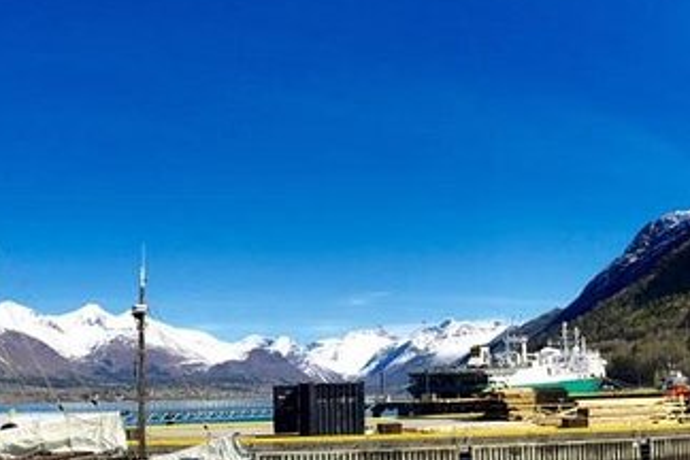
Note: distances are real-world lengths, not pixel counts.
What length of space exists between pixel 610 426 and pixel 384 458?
13.8m

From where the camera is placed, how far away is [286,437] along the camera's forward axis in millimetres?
50958

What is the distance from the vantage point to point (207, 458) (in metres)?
46.5

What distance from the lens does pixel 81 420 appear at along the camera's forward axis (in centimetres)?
4726

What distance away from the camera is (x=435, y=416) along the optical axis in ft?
254

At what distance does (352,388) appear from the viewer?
5415cm

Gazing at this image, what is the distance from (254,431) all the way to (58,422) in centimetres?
1566

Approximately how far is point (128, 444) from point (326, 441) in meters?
8.38

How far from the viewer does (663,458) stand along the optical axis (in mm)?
53904

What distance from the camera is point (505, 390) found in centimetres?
7628

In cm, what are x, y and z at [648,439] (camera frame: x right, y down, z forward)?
(1461, 1010, 5398)

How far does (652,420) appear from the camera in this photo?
200 feet

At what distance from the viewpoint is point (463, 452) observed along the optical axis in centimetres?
4951

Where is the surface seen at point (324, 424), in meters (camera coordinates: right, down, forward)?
(-0.94, 9.14, 53.43)

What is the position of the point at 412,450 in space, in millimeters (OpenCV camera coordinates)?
(2891, 9511, 48920)
